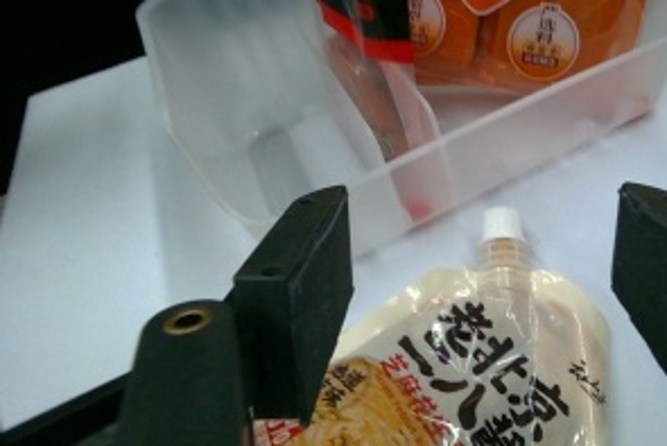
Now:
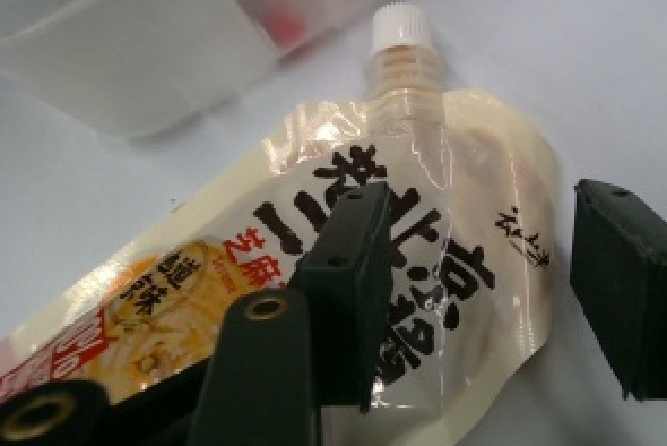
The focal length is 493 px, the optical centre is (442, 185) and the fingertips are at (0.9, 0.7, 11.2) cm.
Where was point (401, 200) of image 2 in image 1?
[501, 345]
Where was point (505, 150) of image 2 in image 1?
[574, 319]
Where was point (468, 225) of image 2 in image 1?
[548, 369]
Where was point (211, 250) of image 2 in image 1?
[372, 366]
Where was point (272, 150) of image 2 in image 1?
[409, 298]
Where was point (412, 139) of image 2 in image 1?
[509, 303]
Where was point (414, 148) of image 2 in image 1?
[511, 310]
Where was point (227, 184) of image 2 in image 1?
[376, 318]
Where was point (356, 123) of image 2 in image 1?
[468, 286]
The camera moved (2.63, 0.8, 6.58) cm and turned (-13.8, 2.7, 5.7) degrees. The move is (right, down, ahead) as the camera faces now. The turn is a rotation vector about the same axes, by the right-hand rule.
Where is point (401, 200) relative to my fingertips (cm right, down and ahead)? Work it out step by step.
Match in image 1: (501, 345)
Lens distortion: small
Corrected for the turn = (501, 345) rotated by (13.8, -2.7, -5.7) degrees = (484, 216)
Disparity in x = 484 − 401 = 83 px
Pixels from centre = 484 − 442 = 42 px
Depth = (focal length × move right − pixels from centre × move ahead) ÷ disparity = (493 × 2.63 − 42 × 6.58) ÷ 83 = (1296.59 − 276.36) ÷ 83 = 1020.23 ÷ 83 = 12.3 cm
Right of the camera = (x − centre x) × depth ÷ focal length = (401 − 442) × 12.3 ÷ 493 = -1.0 cm
Down from the camera = (y − centre y) × depth ÷ focal length = (200 − 185) × 12.3 ÷ 493 = 0.4 cm
From the fingertips = (right, down, depth) − fingertips = (-1.0, 0.4, 12.3) − (0.9, 0.7, 11.2) = (-1.9, -0.3, 1.1) cm
Between the fingers? maybe
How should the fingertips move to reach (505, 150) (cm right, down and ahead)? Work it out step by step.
Match in image 1: (574, 319)
Lens distortion: small
Corrected for the turn = (574, 319) rotated by (13.8, -2.7, -5.7) degrees = (552, 185)
Disparity in x = 552 − 505 = 47 px
Pixels from centre = 552 − 442 = 110 px
Depth = (focal length × move right − pixels from centre × move ahead) ÷ disparity = (493 × 2.63 − 110 × 6.58) ÷ 47 = (1296.59 − 723.8) ÷ 47 = 572.79 ÷ 47 = 12.2 cm
Right of the camera = (x − centre x) × depth ÷ focal length = (505 − 442) × 12.2 ÷ 493 = 1.6 cm
Down from the camera = (y − centre y) × depth ÷ focal length = (150 − 185) × 12.2 ÷ 493 = -0.9 cm
From the fingertips = (right, down, depth) − fingertips = (1.6, -0.9, 12.2) − (0.9, 0.7, 11.2) = (0.7, -1.6, 1.0) cm
Between the fingers? maybe
